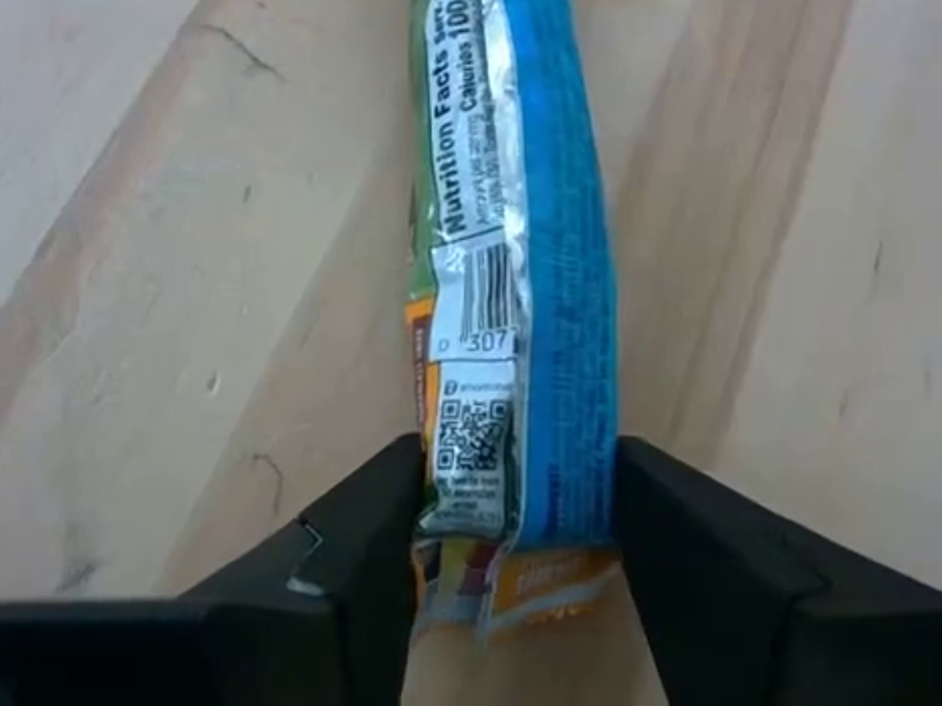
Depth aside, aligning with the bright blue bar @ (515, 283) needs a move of 0.2 centimetres to the left and 3.2 centimetres up.
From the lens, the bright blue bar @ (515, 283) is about 9.3 centimetres away.
